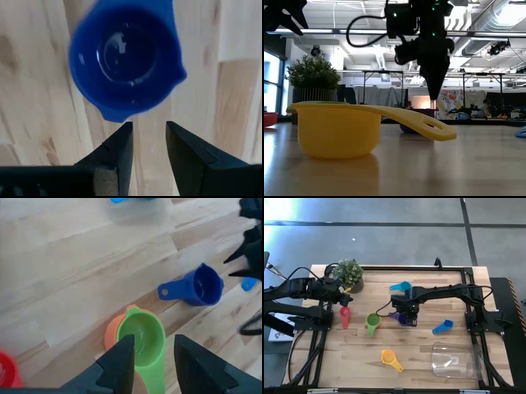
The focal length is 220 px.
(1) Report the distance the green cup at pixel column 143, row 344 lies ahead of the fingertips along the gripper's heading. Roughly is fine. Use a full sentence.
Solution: In the pointing direction, the distance still to close between the jaws and the green cup at pixel column 143, row 344 is 22 cm.
